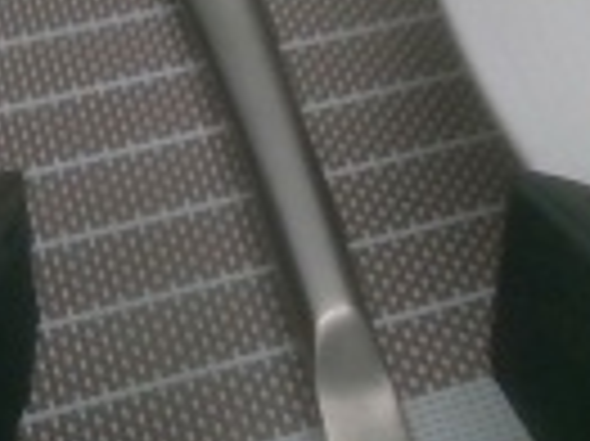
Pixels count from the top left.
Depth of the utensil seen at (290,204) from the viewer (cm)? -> 15.2 centimetres
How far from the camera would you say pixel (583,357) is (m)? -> 0.094 metres
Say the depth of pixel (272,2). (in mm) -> 172 millimetres
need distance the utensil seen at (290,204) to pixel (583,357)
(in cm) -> 6.6 centimetres
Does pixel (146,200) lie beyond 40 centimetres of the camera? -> no
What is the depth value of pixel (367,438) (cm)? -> 14.0 centimetres
